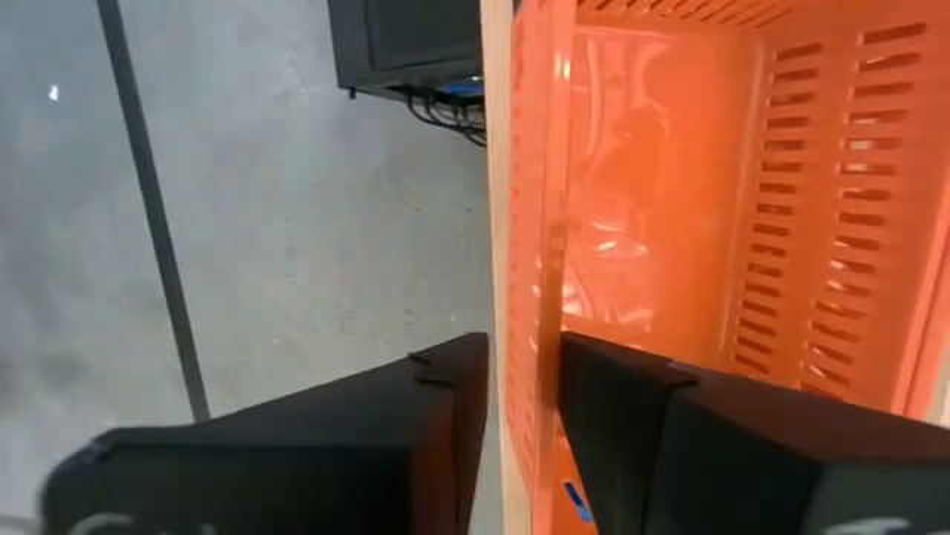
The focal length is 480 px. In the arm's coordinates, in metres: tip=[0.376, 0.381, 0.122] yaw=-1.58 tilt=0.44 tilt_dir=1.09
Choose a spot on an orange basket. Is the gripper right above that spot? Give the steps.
Orange basket: pixel (731, 124)
Going straight down, the gripper lands at: (594, 285)
Gap right in the image ≈ 0.047 m
Gap up in the image ≈ 0.065 m
Image right, in the arm's axes = (cos(yaw), sin(yaw)) = (cos(-1.58), sin(-1.58)) = (-0.009, -1.000)
Image up, in the arm's axes = (-sin(yaw), cos(yaw)) = (1.000, -0.009)
Move = gap right × image right + gap up × image up = 0.047 × (-0.009, -1.000) + 0.065 × (1.000, -0.009) = (0.065, -0.048) m
Goal = tip + move = (0.376, 0.381) + (0.065, -0.048) = (0.441, 0.333) m
Length of the move = √(0.065² + (-0.048)²) = 0.081 m
Lined up (within 0.02 m)? 0.081 ≥ 0.02, so no
